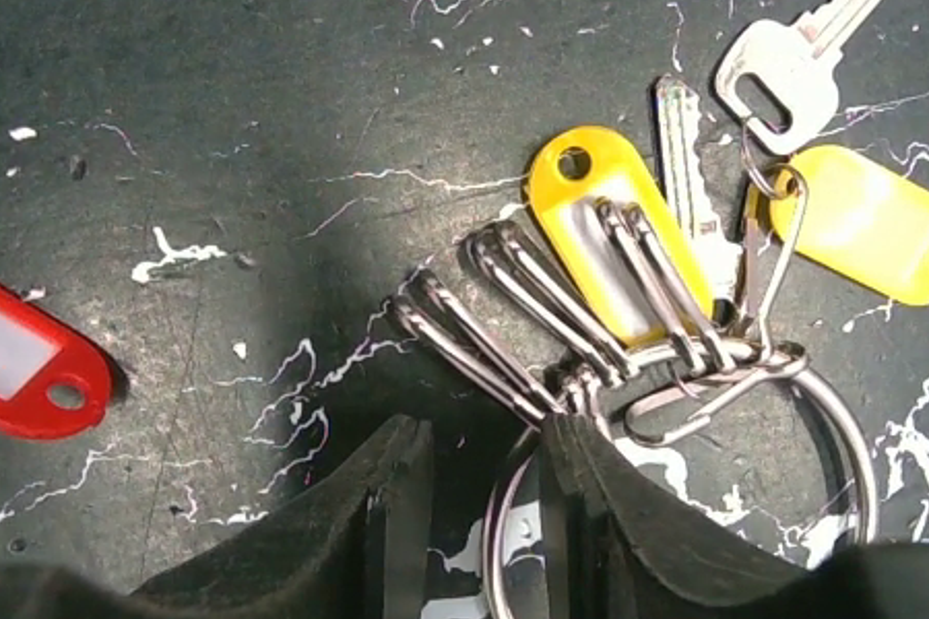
Q1. In the camera image, which side of the yellow-tagged key located at column 876, row 225 is the gripper on: left or right?
A. left
B. right
A1. A.

Q2. which way does the silver key located at column 793, row 60 move in the image to get to the yellow-tagged key located at column 876, row 225, up or down?
A. up
B. down
A2. B.

Q3. which way from the gripper is the silver key located at column 793, row 60 in the image, left or right?
A. right
B. left
A3. A.

